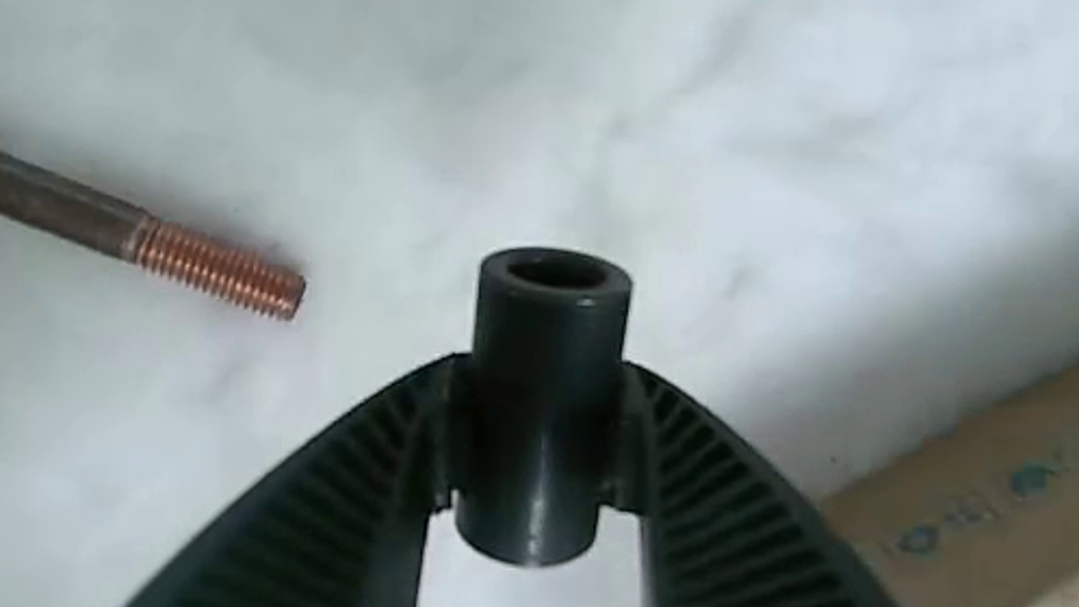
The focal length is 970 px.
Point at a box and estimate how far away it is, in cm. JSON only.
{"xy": [1062, 493], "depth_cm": 16.8}
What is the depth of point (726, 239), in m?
0.18
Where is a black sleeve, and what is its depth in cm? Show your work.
Pixel: (547, 399)
Edges: (516, 565), (564, 250)
Apparent size = √((564 − 516)² + (565 − 250)²) = 319 px
Actual size ≈ 4.1 cm
Depth = focal length × actual size / apparent size = 970 × 4.1 / 319 = 12.5 cm
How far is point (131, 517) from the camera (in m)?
0.18
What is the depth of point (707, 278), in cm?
18.5
